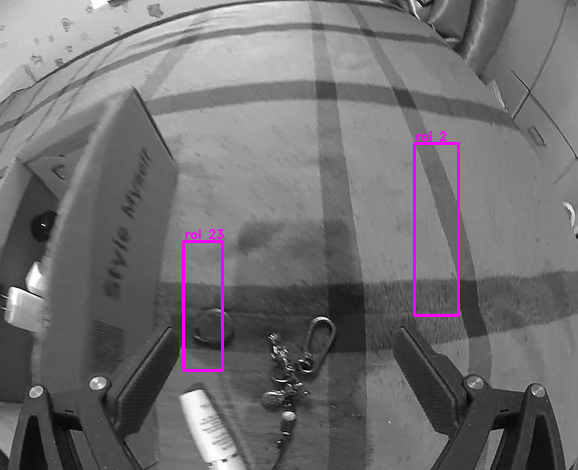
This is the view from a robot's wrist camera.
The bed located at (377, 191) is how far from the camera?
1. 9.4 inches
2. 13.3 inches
1.
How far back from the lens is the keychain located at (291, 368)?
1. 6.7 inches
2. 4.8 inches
1.
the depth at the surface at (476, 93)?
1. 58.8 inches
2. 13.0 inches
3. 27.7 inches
2.
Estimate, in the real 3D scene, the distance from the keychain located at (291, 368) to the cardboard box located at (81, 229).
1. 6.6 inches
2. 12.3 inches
1.
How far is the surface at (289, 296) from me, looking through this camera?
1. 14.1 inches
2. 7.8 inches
2.
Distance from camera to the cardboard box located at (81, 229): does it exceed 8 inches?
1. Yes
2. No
2.
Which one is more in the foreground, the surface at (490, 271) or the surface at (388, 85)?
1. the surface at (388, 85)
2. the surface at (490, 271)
2.
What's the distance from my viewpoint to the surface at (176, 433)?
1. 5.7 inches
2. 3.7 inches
1.
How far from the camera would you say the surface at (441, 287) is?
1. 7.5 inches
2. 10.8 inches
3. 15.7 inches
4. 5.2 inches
1.
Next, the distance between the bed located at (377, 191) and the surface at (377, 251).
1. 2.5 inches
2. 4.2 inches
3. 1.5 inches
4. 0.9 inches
1.
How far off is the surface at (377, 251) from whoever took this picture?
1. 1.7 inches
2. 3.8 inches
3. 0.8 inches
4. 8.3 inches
4.
